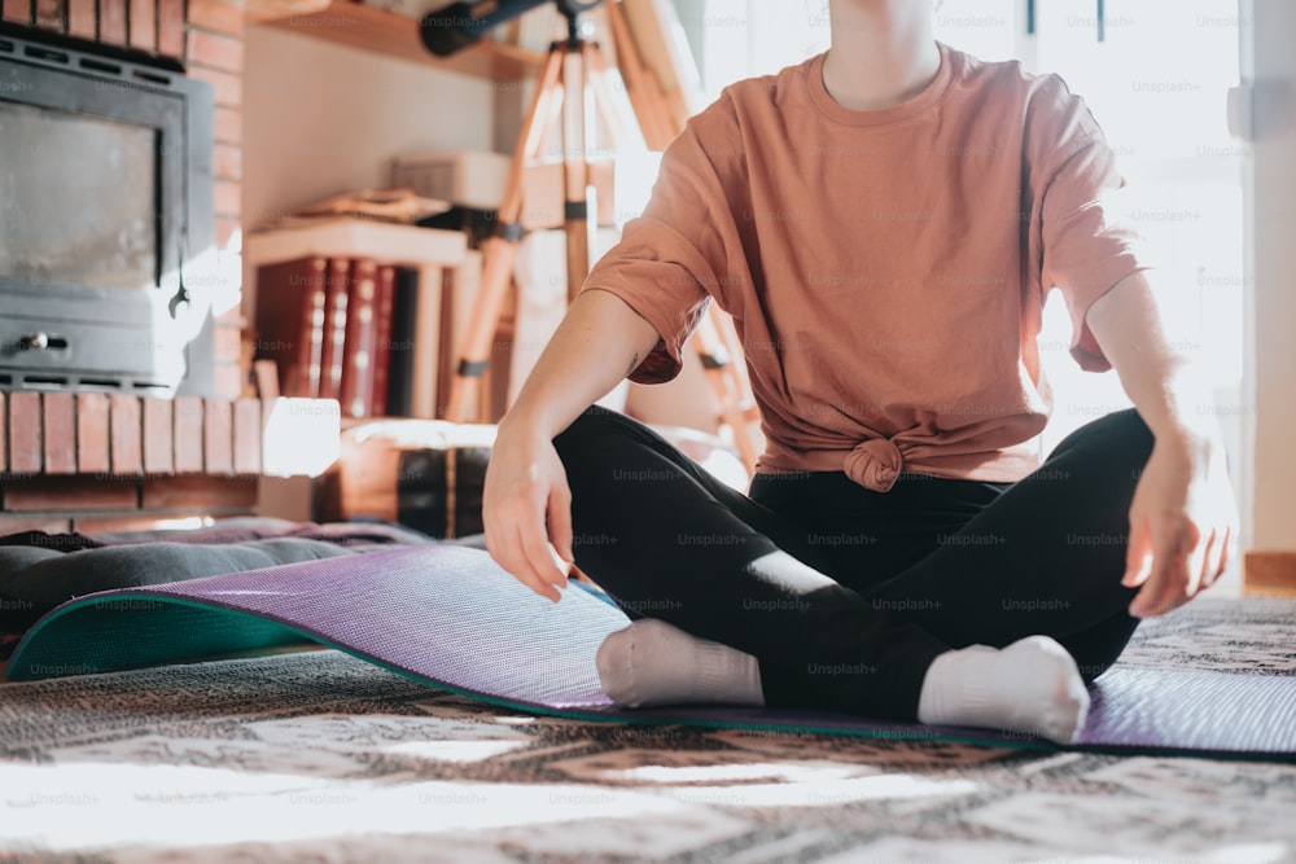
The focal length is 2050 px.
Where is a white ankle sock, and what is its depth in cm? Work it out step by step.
Pixel: (1007, 689)
Opposite edges: (923, 685), (1087, 693)
Size in the image = sqrt((1087 - 923)^2 + (693 - 685)^2) = 164 px
Real size ≈ 14.8 cm
Distance from the camera = focal length * real size / size in the image = 2050 * 14.8 / 164 = 185.0 cm
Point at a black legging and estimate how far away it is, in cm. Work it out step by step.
Pixel: (861, 558)
Opposite edges: (576, 543), (1120, 569)
Size in the image = sqrt((1120 - 576)^2 + (569 - 543)^2) = 545 px
Real size ≈ 53.2 cm
Distance from the camera = focal length * real size / size in the image = 2050 * 53.2 / 545 = 200.1 cm
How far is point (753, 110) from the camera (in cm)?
228.4
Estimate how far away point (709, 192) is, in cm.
224.4
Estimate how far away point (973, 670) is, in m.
1.861
